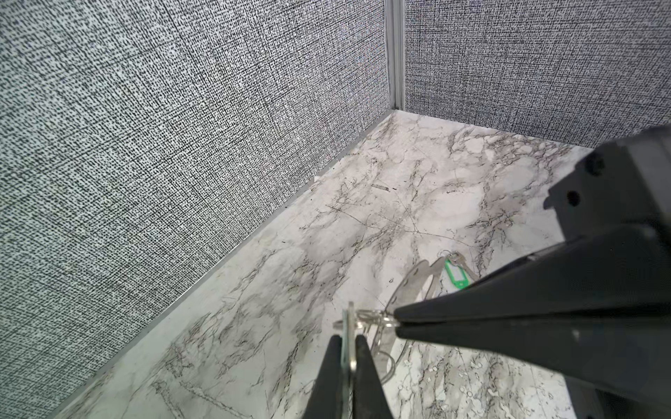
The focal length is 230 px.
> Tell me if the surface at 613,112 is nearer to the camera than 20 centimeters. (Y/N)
N
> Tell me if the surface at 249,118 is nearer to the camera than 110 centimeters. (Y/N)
Y
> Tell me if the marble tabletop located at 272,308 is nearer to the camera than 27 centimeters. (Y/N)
N
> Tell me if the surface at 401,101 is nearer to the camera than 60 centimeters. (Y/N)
N
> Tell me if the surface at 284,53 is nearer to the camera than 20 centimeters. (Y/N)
N
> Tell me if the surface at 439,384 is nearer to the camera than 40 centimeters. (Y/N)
Y
